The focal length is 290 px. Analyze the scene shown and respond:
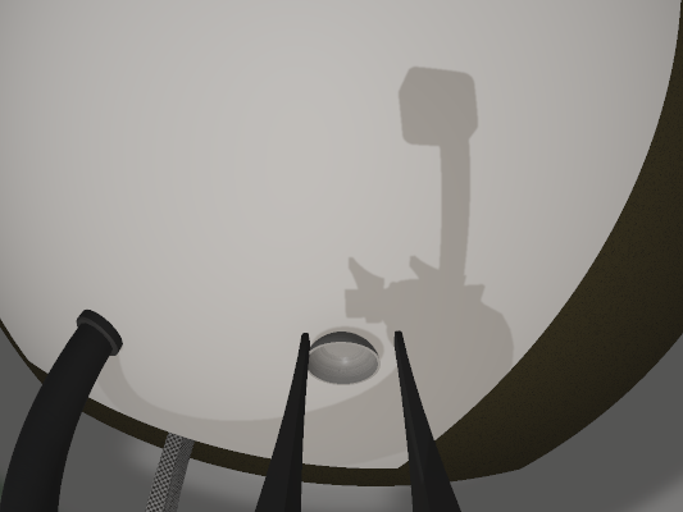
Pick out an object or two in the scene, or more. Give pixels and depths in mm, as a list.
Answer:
- bowl (342,359): 342 mm

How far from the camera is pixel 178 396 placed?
0.449 meters

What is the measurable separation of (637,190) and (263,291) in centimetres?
176.0

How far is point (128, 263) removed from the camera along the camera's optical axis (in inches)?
10.97

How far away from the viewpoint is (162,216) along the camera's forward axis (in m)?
0.246

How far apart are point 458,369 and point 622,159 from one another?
0.339m

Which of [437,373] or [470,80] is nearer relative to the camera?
[470,80]

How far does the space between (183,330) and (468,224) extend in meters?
0.356

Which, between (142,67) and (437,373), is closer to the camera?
(142,67)

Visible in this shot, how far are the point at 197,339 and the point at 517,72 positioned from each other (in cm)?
44.9

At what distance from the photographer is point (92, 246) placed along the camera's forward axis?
26.7cm

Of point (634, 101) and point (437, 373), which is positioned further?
point (437, 373)

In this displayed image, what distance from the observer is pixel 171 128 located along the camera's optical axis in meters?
0.200

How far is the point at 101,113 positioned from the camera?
18.5 centimetres

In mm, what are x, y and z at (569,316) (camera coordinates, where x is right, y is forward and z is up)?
(1414, 1404, -385)

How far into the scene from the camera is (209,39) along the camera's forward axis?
16.1cm

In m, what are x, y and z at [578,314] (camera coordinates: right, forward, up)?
(1.492, 1.395, -0.375)

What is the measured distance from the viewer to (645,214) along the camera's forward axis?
3.243 feet
